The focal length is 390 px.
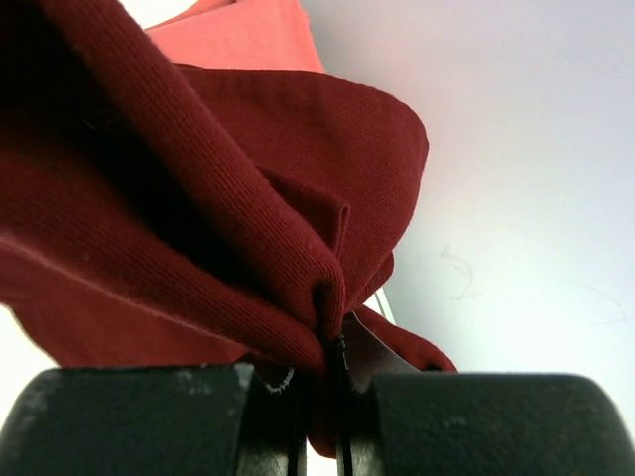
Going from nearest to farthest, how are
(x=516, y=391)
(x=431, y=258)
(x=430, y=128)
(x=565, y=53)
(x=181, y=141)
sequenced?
(x=516, y=391) < (x=181, y=141) < (x=565, y=53) < (x=430, y=128) < (x=431, y=258)

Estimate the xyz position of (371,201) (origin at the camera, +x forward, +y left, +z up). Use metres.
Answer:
(0.149, -0.018, 0.016)

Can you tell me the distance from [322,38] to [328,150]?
26.9cm

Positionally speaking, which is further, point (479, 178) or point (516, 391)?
point (479, 178)

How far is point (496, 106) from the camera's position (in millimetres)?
284

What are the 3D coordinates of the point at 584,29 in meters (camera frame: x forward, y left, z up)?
(0.226, -0.152, 0.126)

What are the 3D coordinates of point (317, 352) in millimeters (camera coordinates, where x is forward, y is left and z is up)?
(90, 2, -25)

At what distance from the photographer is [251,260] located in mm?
87

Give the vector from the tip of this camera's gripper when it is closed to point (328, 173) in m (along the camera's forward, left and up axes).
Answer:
(0.005, -0.003, 0.046)

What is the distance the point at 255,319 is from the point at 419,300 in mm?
378

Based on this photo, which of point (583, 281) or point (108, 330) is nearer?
point (108, 330)

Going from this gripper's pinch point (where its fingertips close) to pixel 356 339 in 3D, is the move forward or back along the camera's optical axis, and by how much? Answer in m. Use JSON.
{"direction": "back", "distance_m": 0.051}

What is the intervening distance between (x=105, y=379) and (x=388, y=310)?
1.423 feet

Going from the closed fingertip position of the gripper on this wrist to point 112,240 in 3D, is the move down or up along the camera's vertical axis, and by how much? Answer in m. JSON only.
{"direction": "up", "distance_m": 0.019}

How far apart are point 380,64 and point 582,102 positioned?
0.545 feet

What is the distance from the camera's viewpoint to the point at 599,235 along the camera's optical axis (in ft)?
0.886

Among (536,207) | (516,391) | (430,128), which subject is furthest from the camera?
(430,128)

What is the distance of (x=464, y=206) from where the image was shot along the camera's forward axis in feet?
1.128

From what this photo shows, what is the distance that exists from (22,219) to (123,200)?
0.062ft

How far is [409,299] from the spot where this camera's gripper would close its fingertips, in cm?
32.0

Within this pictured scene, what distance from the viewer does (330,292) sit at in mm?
96

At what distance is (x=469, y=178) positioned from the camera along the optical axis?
32.7cm

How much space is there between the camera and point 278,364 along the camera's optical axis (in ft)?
0.272

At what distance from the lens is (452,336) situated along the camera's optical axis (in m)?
0.426

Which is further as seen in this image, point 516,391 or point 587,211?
point 587,211

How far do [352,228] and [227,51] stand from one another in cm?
23.8

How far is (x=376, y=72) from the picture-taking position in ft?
1.147
